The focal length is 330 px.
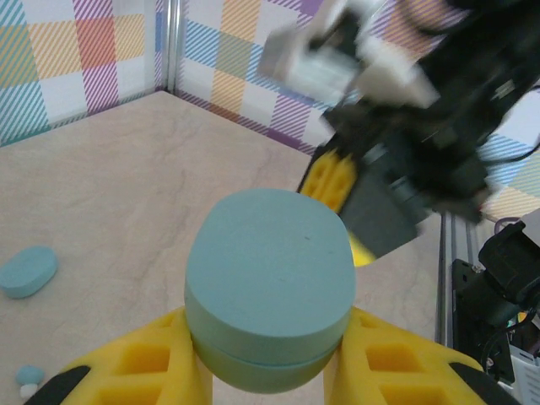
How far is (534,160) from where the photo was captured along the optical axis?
631 millimetres

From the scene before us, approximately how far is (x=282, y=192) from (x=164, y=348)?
0.158 feet

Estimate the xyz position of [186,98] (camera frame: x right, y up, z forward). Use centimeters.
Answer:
(-21.3, 28.6, 89.7)

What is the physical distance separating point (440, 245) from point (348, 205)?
1.694 feet

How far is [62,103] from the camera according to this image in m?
0.620

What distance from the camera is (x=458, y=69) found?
172mm

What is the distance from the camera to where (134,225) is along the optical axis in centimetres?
46.4

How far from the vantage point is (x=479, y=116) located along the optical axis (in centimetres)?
17.3

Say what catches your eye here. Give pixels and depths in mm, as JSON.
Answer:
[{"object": "earbud", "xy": [30, 375], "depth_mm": 290}, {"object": "teal oval charging case", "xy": [270, 278], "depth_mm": 72}]

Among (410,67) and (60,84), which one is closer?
(410,67)

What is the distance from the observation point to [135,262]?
418 millimetres

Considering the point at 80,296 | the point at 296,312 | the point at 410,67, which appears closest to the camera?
the point at 296,312

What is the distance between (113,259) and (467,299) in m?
0.486

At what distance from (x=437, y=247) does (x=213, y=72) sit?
2.109 feet

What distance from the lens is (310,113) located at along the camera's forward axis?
2.539 ft

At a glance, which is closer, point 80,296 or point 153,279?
point 80,296

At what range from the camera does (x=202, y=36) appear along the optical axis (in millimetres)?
790

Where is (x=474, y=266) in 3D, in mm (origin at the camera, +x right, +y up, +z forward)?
(350, -105, 549)
